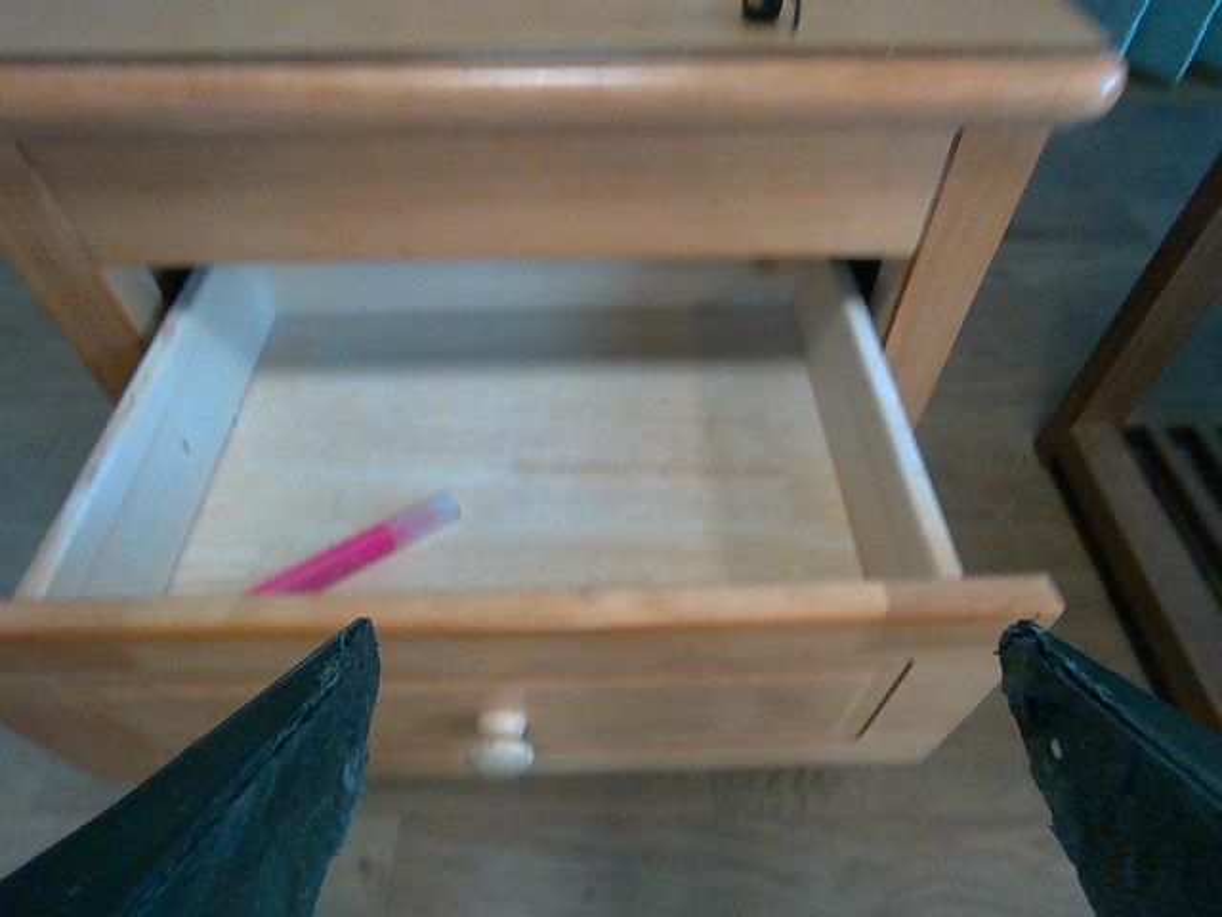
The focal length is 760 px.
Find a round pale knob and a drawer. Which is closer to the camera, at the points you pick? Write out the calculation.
Round pale knob: at (503, 753), depth ~ 26.9 cm
Drawer: at (697, 568), depth ~ 36.7 cm
Compare the depths: 26.9 < 36.7
Closer to the camera: round pale knob
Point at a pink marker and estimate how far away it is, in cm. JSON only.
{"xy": [426, 516], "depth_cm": 37.6}
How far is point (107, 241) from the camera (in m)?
0.346
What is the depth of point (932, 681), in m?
0.270
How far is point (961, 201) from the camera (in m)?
0.336
